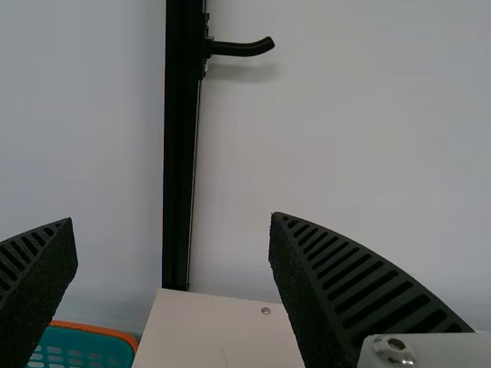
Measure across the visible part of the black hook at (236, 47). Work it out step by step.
True span ~ 7.8 cm
Edge pixels: (207, 48), (275, 46)
Span in the image = sqrt((275 - 207)**2 + (48 - 46)**2) = 68 px
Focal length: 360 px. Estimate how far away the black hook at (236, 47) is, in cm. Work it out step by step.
Depth = focal length * true span / span in the image = 360 * 7.8 / 68 = 41.3 cm
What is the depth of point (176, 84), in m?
0.42
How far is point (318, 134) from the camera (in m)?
0.48
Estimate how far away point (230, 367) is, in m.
0.45
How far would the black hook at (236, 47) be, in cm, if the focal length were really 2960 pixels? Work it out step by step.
Depth = focal length * true span / span in the image = 2960 * 7.8 / 68 = 339.5 cm
